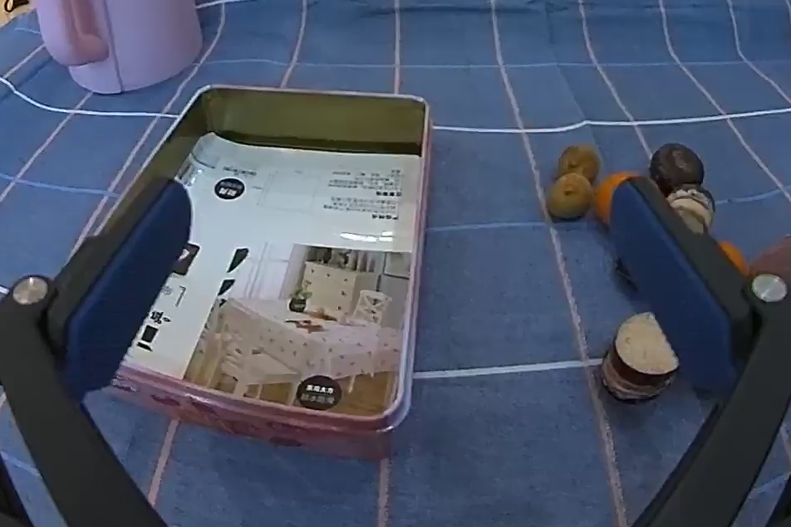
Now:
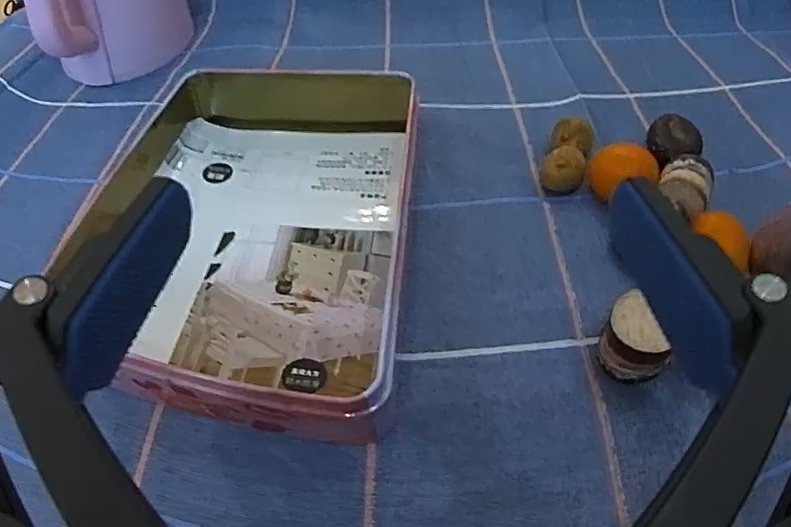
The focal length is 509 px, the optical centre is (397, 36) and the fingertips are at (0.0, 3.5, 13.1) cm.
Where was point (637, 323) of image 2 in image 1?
[641, 346]
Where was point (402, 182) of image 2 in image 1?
[417, 204]
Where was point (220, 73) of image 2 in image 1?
[234, 89]
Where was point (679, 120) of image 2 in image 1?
[682, 150]
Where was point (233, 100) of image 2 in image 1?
[245, 116]
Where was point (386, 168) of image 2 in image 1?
[397, 189]
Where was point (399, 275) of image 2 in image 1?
[416, 298]
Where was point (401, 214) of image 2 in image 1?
[416, 237]
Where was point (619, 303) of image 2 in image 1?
[623, 327]
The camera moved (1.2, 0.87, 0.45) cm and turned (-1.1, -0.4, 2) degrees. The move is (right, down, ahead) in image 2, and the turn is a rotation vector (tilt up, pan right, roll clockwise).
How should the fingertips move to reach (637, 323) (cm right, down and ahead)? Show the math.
Match in image 1: (641, 346)
Lens distortion: too large to triangulate
Estimated depth ≈ 15.9 cm
Right of the camera ≈ 9.3 cm
Down from the camera ≈ 11.2 cm
Offset = (right, down, depth) - fingertips = (9.3, 11.2, 15.9) - (0.0, 3.5, 13.1) = (9.3, 7.7, 2.8) cm
Would closing now pinch that exact spot? no
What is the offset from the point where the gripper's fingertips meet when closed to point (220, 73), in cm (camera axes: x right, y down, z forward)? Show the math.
Match in image 1: (234, 89)
Lens distortion: too large to triangulate
Estimated depth ≈ 31.1 cm
Right of the camera ≈ -11.3 cm
Down from the camera ≈ 2.4 cm
Offset = (right, down, depth) - fingertips = (-11.3, 2.4, 31.1) - (0.0, 3.5, 13.1) = (-11.3, -1.1, 18.0) cm
Would closing now pinch that exact spot? no
